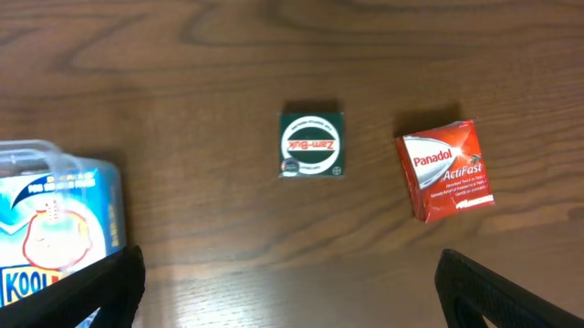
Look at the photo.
Query: Depth to the dark green box, please.
Result: 28.5cm
Query: Not the length, the width: how wide is the dark green box?
Result: 6.1cm
